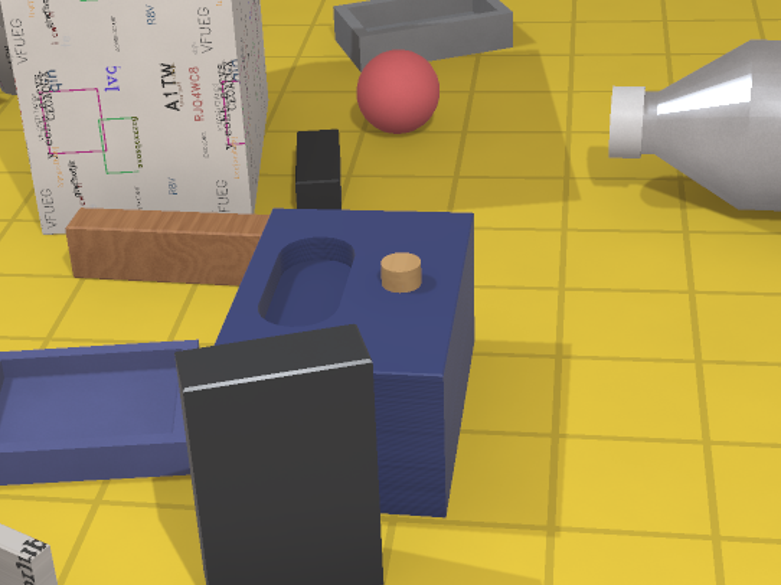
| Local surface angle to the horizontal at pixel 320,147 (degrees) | 0 |
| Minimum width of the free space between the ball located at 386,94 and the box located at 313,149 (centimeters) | 2.2 |
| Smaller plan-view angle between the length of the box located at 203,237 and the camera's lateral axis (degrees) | 9 |
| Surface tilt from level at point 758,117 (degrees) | 61 |
